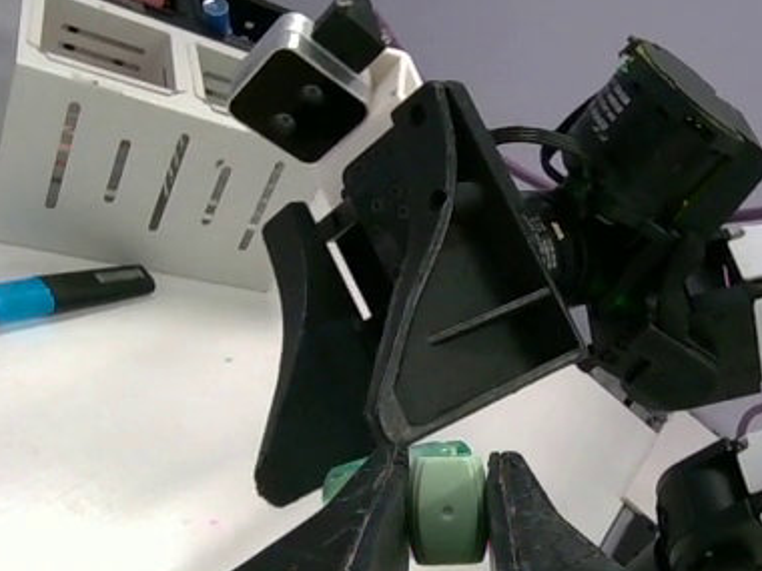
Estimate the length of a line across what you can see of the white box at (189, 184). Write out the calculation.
Physical span ≈ 16.1 cm
Endpoints: (171, 273), (219, 42)
Span in pixels = sqrt((219 - 171)^2 + (273 - 42)^2) = 236 px
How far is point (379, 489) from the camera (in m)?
0.119
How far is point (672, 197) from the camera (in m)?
0.298
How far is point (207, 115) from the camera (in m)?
0.473
